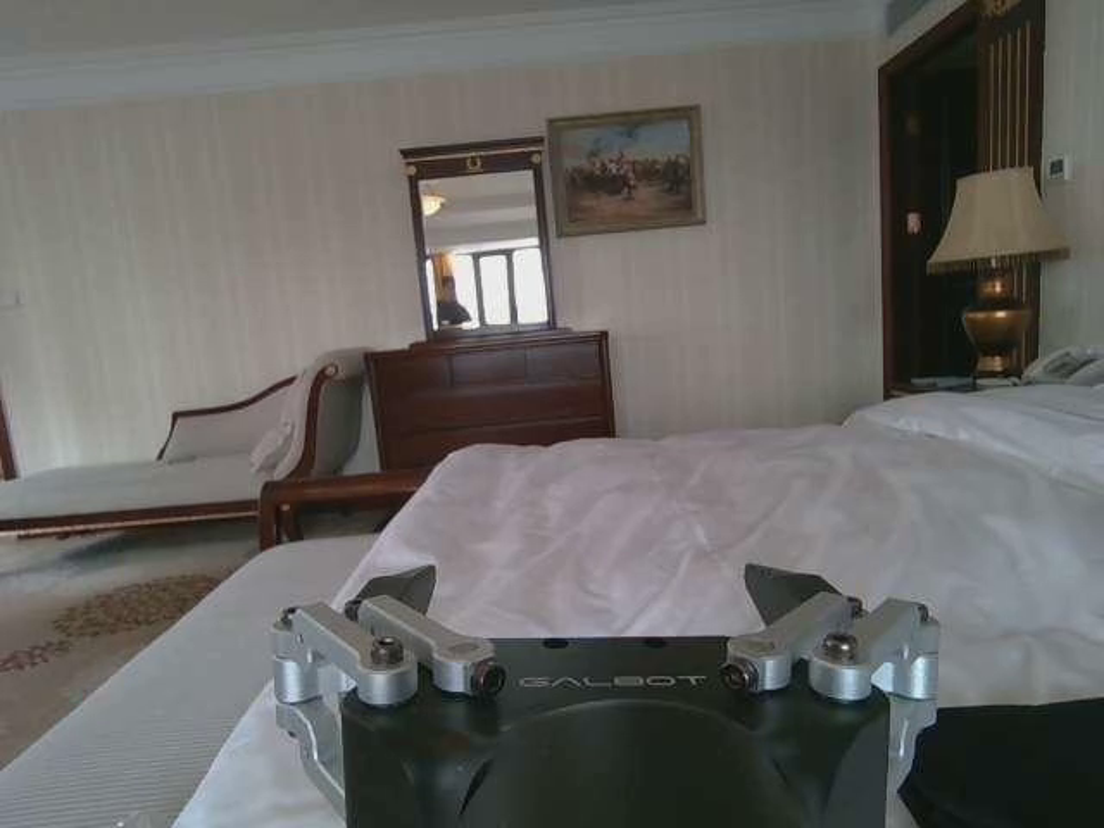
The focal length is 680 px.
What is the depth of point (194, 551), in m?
3.221
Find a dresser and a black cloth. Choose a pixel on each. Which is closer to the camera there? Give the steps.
Dresser: pixel (523, 388), depth ≈ 327.3 cm
Black cloth: pixel (994, 766), depth ≈ 44.0 cm
Depths: 44.0 < 327.3
Closer: black cloth
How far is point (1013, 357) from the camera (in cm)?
244.5
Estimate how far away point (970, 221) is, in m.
2.375
